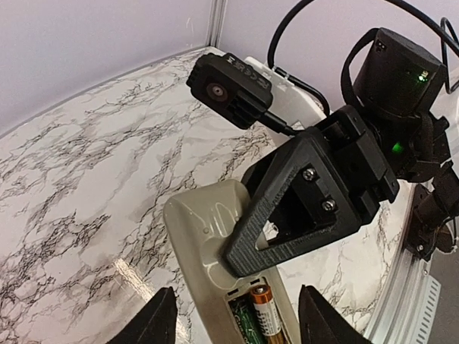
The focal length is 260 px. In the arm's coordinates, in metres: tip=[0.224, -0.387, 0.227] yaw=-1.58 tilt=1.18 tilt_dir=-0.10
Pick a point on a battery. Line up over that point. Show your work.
Battery: at (261, 294)
Going straight down, the gripper lands at: (227, 311)
Error right in the image: about 0.015 m
Error up in the image: about 0.008 m
Image right, in the arm's axes = (cos(yaw), sin(yaw)) = (cos(-1.58), sin(-1.58)) = (-0.009, -1.000)
Image up, in the arm's axes = (-sin(yaw), cos(yaw)) = (1.000, -0.009)
Move = error right * image right + error up * image up = 0.015 * (-0.009, -1.000) + 0.008 * (1.000, -0.009) = (0.008, -0.015) m
New position = tip + move = (0.224, -0.387) + (0.008, -0.015) = (0.232, -0.402) m
Distance to move = sqrt(0.008^2 + (-0.015)^2) = 0.017 m
Lined up to begin with (within 0.02 m)? 0.017 < 0.02, so yes
